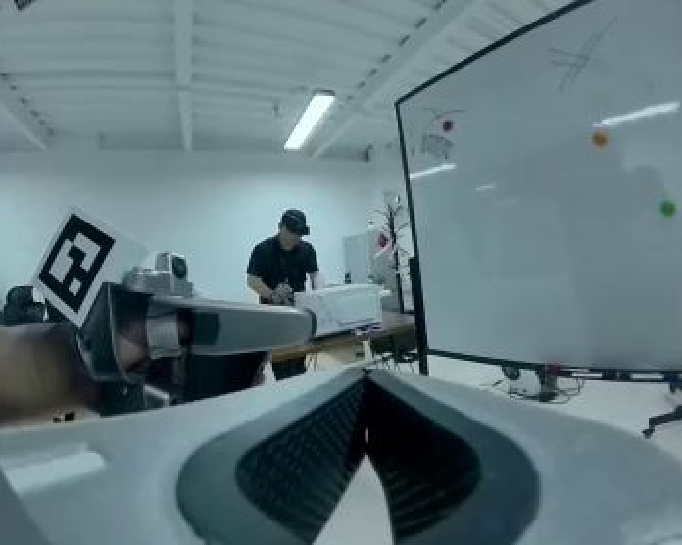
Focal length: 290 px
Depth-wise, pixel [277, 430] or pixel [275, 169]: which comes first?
Pixel [277, 430] is closer to the camera.
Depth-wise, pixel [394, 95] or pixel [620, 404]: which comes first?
Pixel [620, 404] is closer to the camera.
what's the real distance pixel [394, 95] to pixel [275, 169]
My estimate is 6.5 ft.
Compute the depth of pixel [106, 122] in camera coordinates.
Depth: 9.1 ft.
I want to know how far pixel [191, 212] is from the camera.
Roughly 11.7 ft from the viewpoint.
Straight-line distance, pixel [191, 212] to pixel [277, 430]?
approx 13.3 ft
